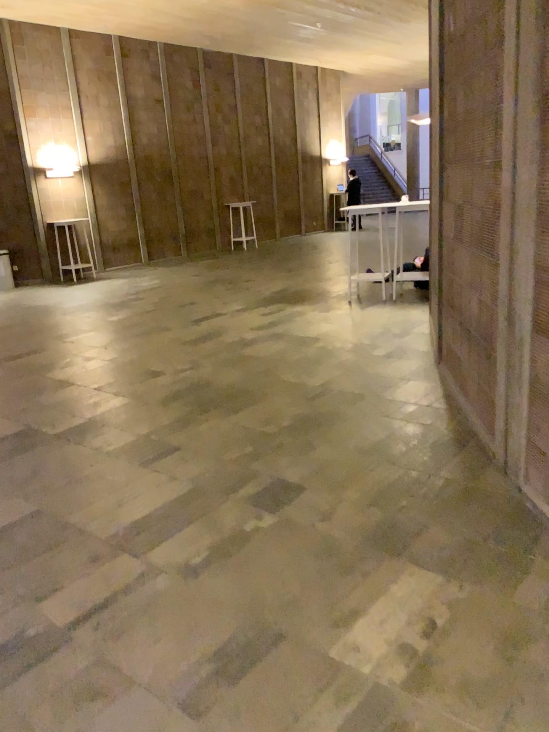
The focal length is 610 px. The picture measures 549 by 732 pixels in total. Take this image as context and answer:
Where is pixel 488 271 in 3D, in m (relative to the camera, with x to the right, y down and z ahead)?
(1.16, -0.47, 3.28)

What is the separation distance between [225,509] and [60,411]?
6.77ft

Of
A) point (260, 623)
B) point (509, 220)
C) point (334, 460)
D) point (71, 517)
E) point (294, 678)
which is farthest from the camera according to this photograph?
point (334, 460)

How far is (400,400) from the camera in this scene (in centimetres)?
426

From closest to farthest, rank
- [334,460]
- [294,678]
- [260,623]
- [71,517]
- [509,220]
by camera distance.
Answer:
[294,678], [260,623], [509,220], [71,517], [334,460]

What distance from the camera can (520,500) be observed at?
2.86 meters

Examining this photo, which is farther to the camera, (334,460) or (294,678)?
(334,460)

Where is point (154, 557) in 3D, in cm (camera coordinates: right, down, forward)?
(-52, 87, 265)

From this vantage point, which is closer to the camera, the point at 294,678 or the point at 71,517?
the point at 294,678

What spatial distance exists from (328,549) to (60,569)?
1.17 meters

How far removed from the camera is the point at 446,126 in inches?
143

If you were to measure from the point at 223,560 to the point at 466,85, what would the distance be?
2811 millimetres

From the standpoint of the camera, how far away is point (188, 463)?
3.55 metres

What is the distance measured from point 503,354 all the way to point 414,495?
812 millimetres

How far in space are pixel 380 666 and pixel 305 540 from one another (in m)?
0.78

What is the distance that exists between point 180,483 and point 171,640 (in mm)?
1210

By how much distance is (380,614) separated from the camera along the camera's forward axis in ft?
7.23

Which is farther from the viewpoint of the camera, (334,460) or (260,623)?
(334,460)

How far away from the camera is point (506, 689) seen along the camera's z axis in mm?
1849

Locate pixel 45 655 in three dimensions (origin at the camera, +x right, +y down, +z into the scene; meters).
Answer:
(-0.80, 1.04, 2.13)

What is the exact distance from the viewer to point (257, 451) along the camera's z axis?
3.64 meters

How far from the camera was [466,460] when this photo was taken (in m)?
3.33

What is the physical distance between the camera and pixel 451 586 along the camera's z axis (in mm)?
2322
